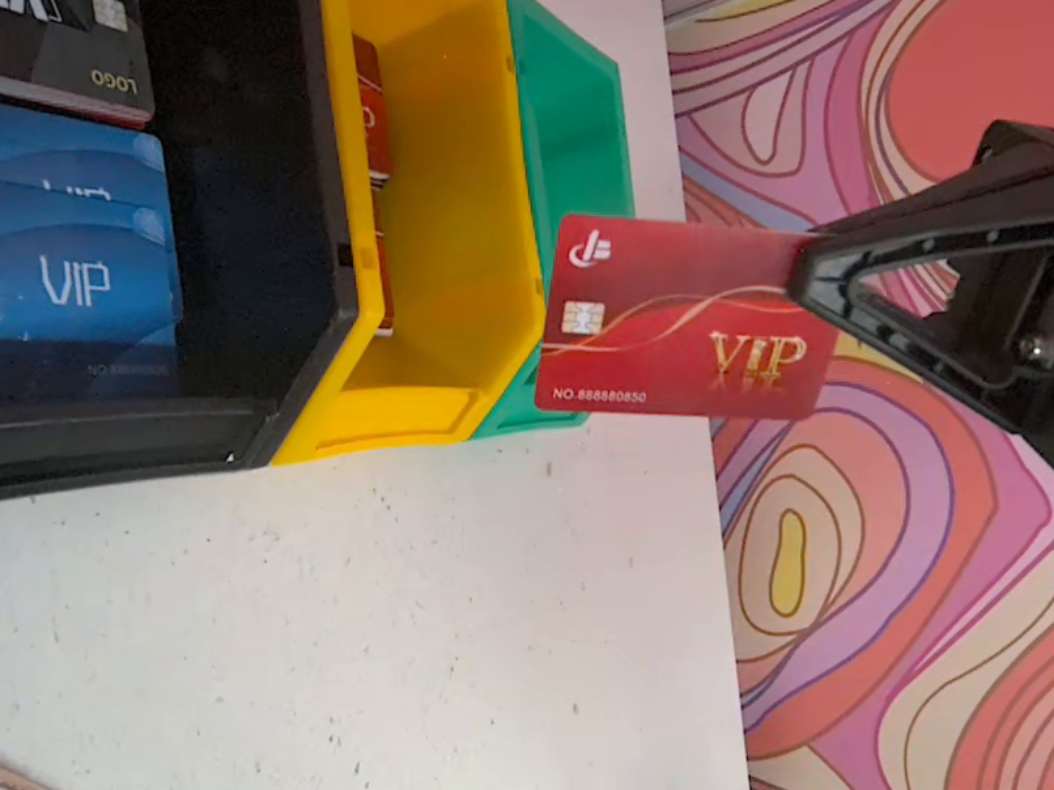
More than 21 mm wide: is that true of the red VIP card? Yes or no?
Yes.
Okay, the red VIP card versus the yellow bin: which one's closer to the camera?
The red VIP card.
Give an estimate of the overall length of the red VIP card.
82 mm.
